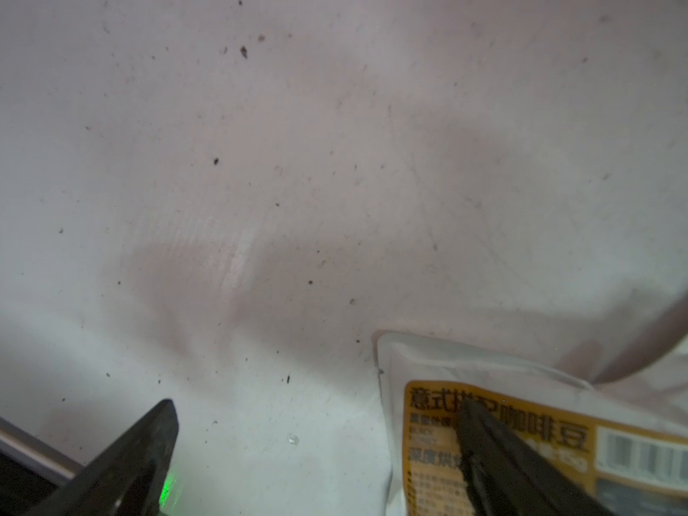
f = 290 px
Looking at this frame, should the TCP go left to align with the orange-yellow bag near (548, 425)? Yes or no?
no
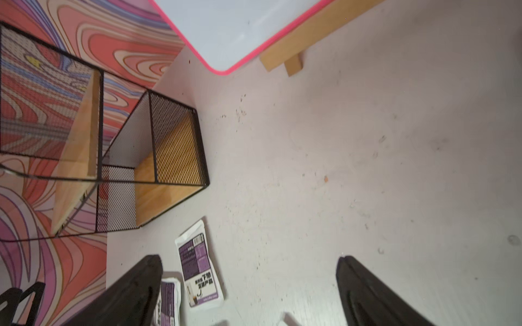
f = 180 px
Looking at this frame, should the TCP go left to align with the purple pouch? Yes or no?
yes
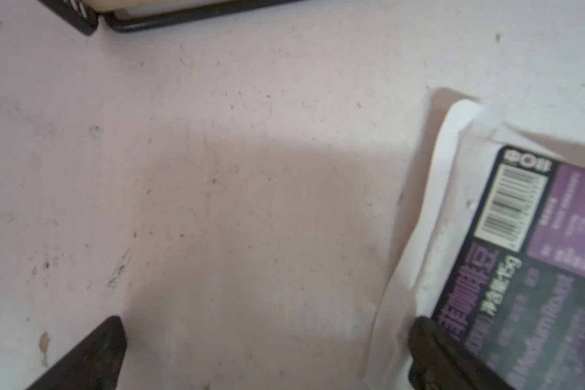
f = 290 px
Looking at this frame, should the TCP go left to align with the bag near (570, 273)? Yes or no?
no
